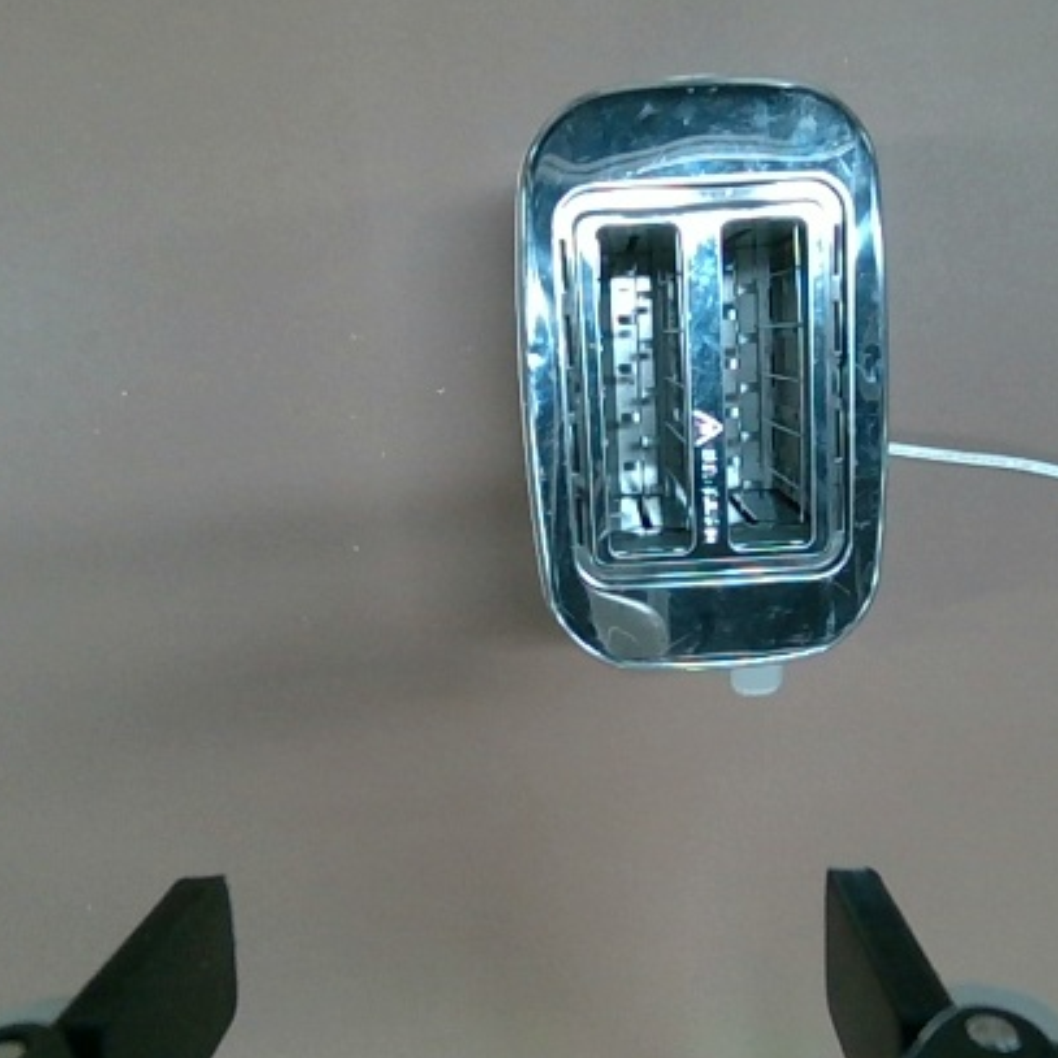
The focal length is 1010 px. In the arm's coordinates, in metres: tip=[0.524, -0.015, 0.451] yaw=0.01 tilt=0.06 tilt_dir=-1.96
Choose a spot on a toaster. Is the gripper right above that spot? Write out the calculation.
Toaster: at (703, 365)
Going straight down, the gripper lands at: (579, 554)
Error right in the image ~ 0.054 m
Error up in the image ~ 0.079 m
Image right, in the arm's axes = (cos(yaw), sin(yaw)) = (cos(0.01), sin(0.01)) = (1.000, 0.010)
Image up, in the arm's axes = (-sin(yaw), cos(yaw)) = (-0.010, 1.000)
Move = error right * image right + error up * image up = 0.054 * (1.000, 0.010) + 0.079 * (-0.010, 1.000) = (0.053, 0.080) m
Target = tip + move = (0.524, -0.015) + (0.053, 0.080) = (0.577, 0.065) m
Distance to move = sqrt(0.053**2 + 0.080**2) = 0.096 m
Lined up (within 0.02 m)? 0.096 >= 0.02, so no
